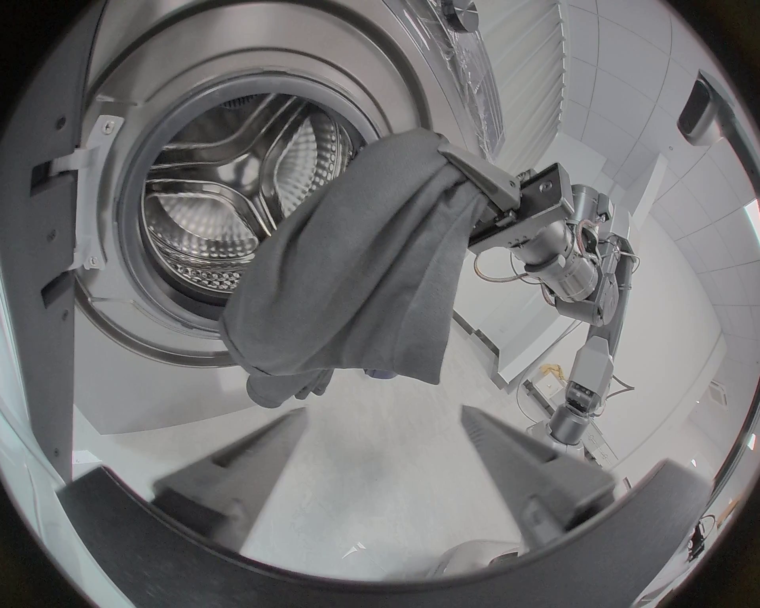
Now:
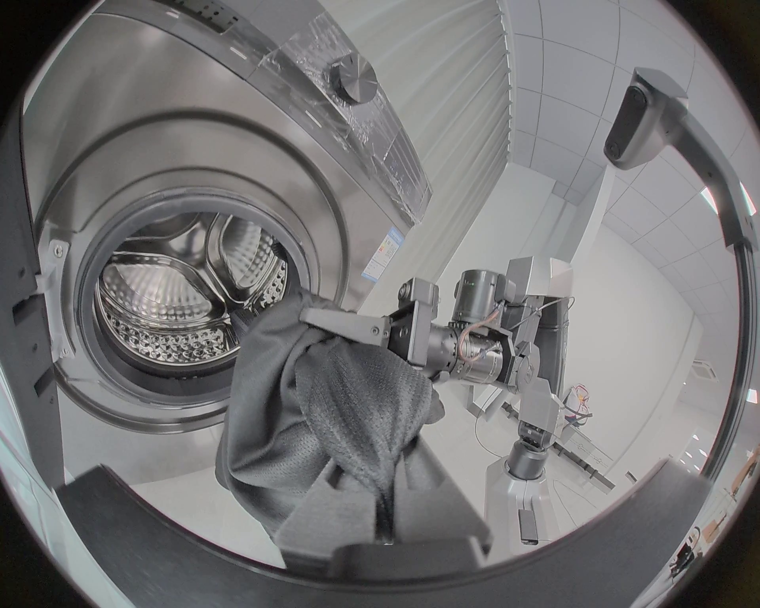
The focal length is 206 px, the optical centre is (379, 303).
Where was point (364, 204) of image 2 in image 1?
[451, 131]
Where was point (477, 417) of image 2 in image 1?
[499, 388]
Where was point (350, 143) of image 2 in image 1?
[451, 65]
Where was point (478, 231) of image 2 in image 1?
hidden
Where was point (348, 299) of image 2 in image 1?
hidden
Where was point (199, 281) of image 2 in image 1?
[248, 213]
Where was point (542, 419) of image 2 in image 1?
[594, 381]
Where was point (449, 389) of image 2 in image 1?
[475, 357]
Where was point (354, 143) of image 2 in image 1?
[455, 66]
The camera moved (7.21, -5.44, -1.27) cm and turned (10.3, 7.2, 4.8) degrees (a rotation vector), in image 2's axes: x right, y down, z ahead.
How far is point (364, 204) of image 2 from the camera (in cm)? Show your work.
Match in image 1: (451, 131)
Lens distortion: too large to triangulate
Depth by eye ≈ 28.6 cm
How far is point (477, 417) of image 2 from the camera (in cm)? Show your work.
Match in image 1: (499, 388)
Lens distortion: too large to triangulate
Depth by eye ≈ 154.3 cm
